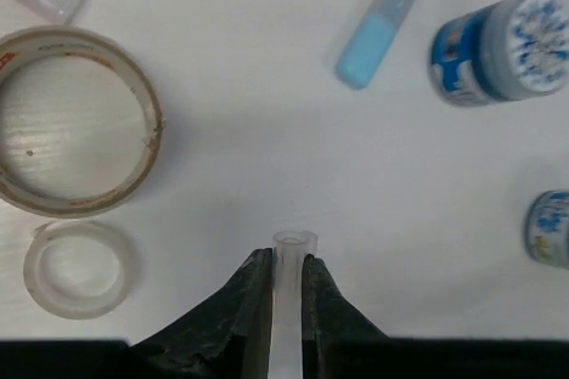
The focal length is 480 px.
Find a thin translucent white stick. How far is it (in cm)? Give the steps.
Pixel: (291, 244)
Opposite edges: (295, 232), (295, 324)
Size in the image = 324 − 232 = 92 px
True size ≈ 3.0 cm
Depth = focal length × true size / size in the image = 480 × 3.0 / 92 = 15.7 cm
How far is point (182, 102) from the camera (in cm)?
27.2
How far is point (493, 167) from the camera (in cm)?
37.4
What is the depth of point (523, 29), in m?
0.281
